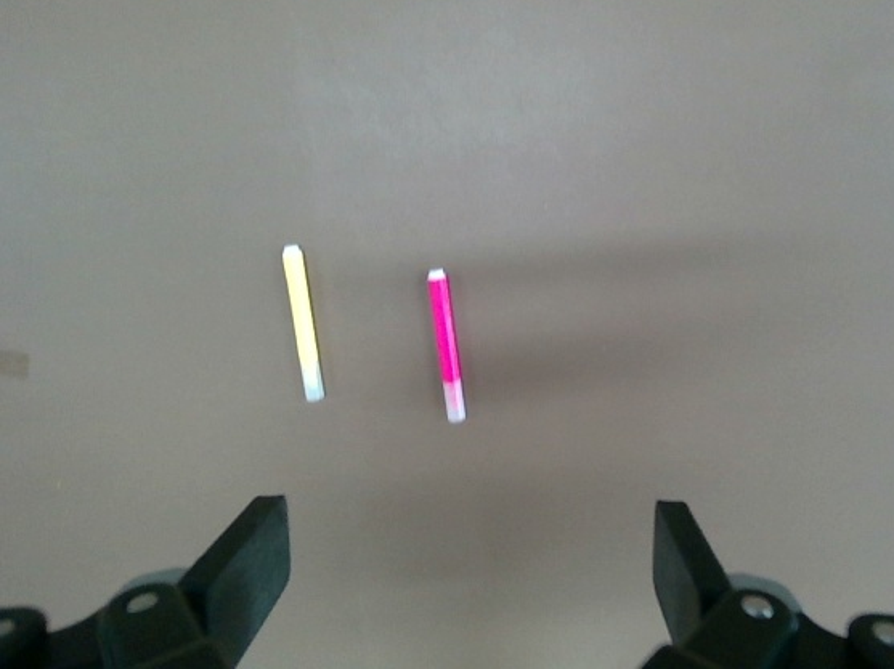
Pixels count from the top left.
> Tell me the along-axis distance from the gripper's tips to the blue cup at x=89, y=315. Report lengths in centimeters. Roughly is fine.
This photo doesn't show any blue cup.
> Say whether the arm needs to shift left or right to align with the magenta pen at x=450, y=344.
Left, that's it.
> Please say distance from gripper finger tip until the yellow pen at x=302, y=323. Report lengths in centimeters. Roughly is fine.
I estimate 40 centimeters.
